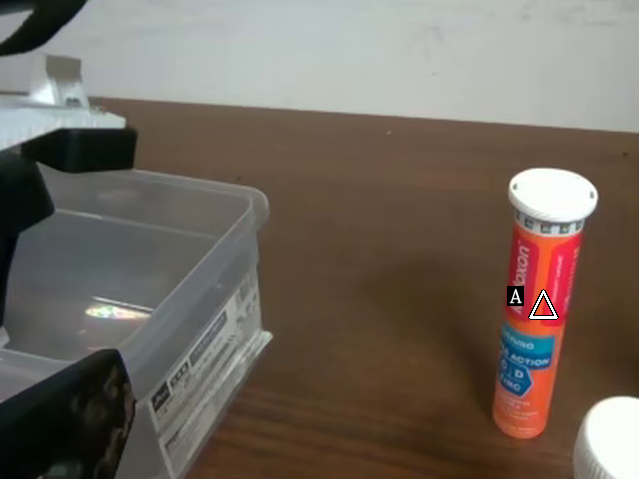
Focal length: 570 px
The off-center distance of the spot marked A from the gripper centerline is 0.057 m to the right.
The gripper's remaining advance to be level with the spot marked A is 0.122 m.
